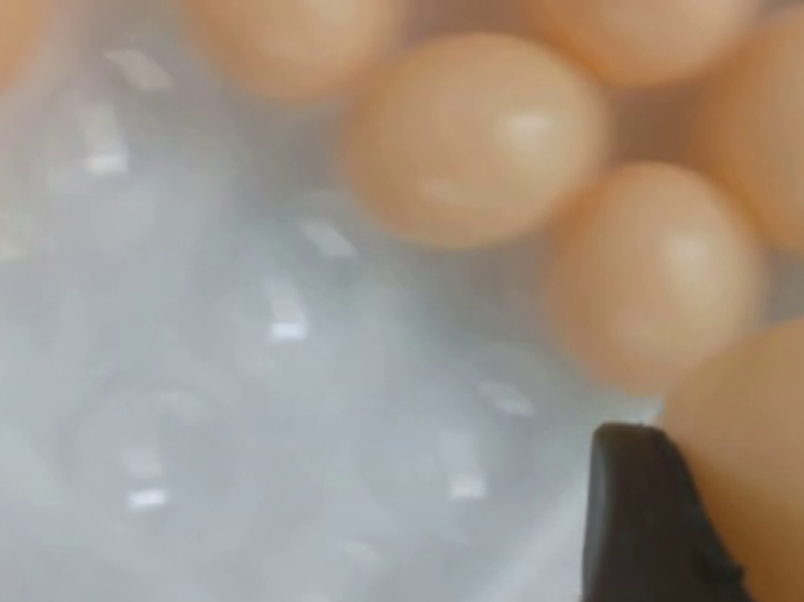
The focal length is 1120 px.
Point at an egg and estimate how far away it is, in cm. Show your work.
Position in the image: (477, 135)
Endpoints: (385, 227), (557, 55)
Span in pixels = √((557 − 385)² + (227 − 55)²) = 243 px
Real span ≈ 4.7 cm
Distance from the camera = focal length × real span ÷ span in pixels = 1120 × 4.7 ÷ 243 = 21.7 cm
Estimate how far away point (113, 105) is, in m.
0.257
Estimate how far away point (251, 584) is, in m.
0.276
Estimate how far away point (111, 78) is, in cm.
25.5
